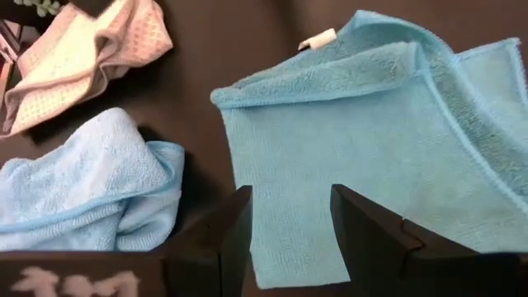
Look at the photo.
Laterally, the blue cloth near x=385, y=115 lies away from the gripper tips by 0.064 metres to the right.
The sideways correction needed to align the end effector with the light blue towel near x=91, y=197 is 0.125 metres to the left.
For the arm to point straight at the blue cloth near x=385, y=115, its up/down shift in the gripper's own frame is 0.018 metres up.
Moving straight along its axis, the tool tip reaches the level of the light blue towel near x=91, y=197 after 0.056 metres.
In the camera picture, the vertical way to aim at the light blue towel near x=91, y=197 is down.
The forward offset of the blue cloth near x=385, y=115 from the gripper's fingertips along the tool axis is 0.066 metres.
